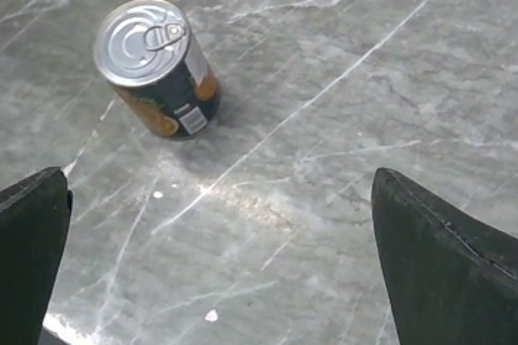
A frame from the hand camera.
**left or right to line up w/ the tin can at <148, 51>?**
My answer: left.

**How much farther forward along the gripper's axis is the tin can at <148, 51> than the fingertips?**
0.210 m in the pointing direction.

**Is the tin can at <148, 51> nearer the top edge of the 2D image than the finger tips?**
Yes.

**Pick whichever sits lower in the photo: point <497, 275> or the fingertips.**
In the photo, point <497, 275> appears lower than the fingertips.

